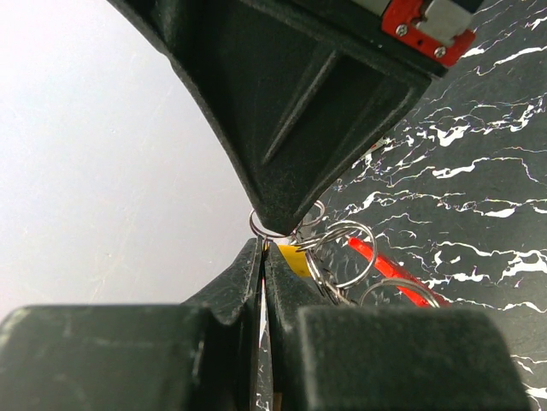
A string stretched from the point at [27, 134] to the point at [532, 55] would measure 0.667 m.
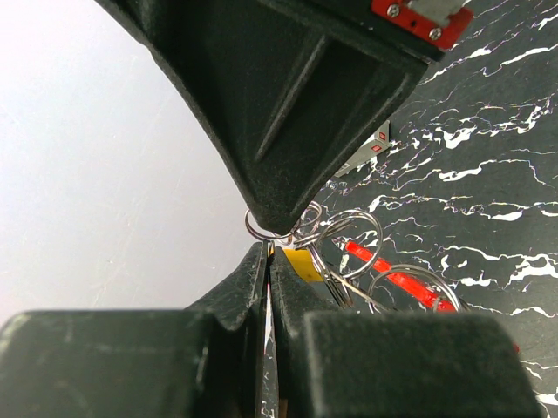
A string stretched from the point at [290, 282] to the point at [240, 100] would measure 0.054 m.
